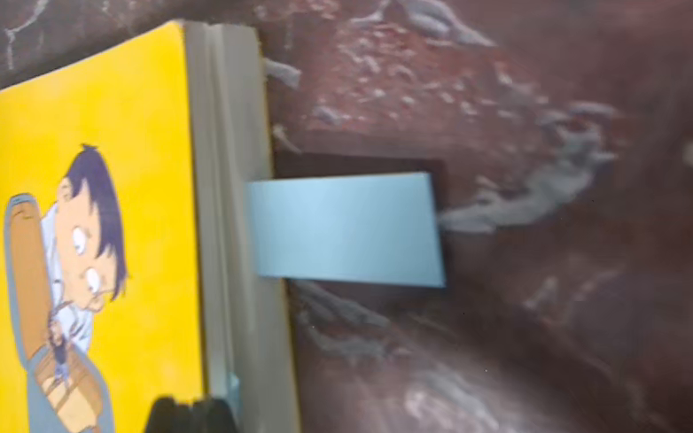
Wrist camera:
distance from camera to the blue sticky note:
13 cm
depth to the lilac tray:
Not in this picture
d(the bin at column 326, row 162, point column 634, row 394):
Not visible
